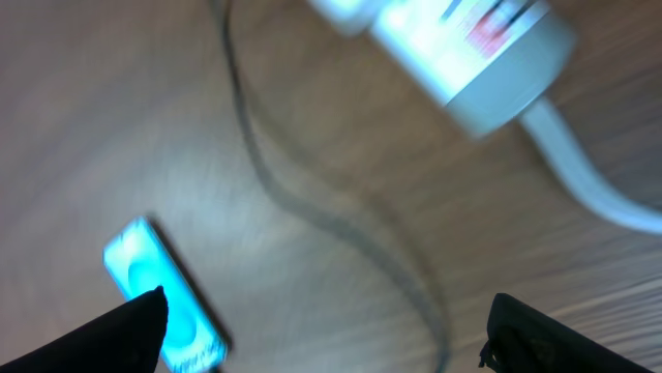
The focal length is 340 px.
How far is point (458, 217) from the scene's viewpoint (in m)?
0.230

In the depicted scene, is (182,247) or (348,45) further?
(182,247)

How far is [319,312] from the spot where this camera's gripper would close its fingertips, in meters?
0.185

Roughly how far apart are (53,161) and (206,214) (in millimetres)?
188

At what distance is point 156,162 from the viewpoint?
30.0 cm

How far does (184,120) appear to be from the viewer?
28.7cm

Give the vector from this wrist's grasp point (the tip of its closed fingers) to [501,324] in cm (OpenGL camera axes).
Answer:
(4.6, -0.2, 0.7)

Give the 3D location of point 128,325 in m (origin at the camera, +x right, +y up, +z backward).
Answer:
(-0.046, -0.033, -0.078)

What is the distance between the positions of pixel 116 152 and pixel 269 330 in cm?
21.5

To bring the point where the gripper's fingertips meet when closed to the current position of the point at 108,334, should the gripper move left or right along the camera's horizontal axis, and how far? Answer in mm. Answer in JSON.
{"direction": "left", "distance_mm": 47}

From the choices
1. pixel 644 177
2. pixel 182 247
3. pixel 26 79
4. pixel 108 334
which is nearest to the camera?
pixel 108 334

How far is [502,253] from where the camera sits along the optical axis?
22.4 centimetres

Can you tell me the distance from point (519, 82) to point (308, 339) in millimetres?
237

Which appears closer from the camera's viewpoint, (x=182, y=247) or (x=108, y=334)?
(x=108, y=334)

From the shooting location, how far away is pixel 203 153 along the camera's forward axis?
284 millimetres

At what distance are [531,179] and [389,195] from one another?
0.092 metres

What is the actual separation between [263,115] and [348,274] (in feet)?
0.459

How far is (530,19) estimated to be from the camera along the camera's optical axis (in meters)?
0.190

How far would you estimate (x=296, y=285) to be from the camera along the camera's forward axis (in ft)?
0.889

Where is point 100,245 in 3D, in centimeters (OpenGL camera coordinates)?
(-22.5, -5.9, -32.9)

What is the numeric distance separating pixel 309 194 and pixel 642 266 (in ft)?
0.715

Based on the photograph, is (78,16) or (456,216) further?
(78,16)

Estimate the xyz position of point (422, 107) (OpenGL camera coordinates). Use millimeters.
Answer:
(65, 54, -230)

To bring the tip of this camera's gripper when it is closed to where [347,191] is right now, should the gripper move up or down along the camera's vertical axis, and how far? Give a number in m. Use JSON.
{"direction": "up", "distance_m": 0.031}

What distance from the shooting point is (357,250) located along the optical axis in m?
0.253

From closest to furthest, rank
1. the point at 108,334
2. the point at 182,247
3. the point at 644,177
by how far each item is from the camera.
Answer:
the point at 108,334 → the point at 644,177 → the point at 182,247

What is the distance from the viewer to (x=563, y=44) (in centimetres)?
19.0
